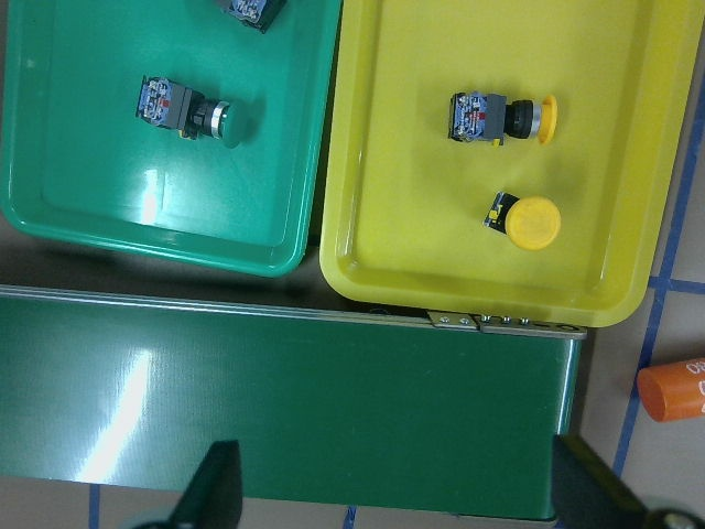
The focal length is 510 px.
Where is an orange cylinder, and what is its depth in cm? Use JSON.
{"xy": [672, 388], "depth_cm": 42.0}
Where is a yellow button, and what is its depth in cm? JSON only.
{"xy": [532, 225], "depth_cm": 35.7}
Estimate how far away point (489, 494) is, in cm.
39.7
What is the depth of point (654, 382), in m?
0.429
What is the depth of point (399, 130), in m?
0.418
